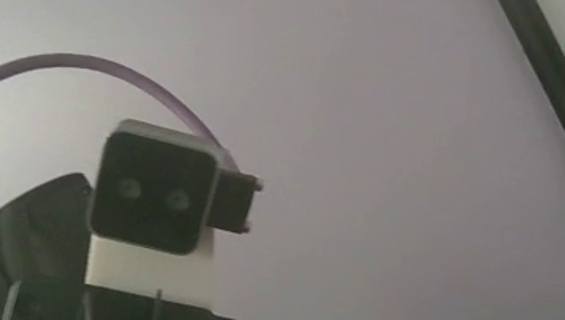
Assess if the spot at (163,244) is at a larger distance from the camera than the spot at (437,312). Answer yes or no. no
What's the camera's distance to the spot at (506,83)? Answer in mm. 814
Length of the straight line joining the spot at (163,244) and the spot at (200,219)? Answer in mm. 17
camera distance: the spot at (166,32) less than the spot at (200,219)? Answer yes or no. no
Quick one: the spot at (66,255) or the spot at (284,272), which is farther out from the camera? spot at (284,272)
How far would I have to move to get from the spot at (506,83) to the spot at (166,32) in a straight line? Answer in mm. 406
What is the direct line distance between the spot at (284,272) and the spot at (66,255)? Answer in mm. 455
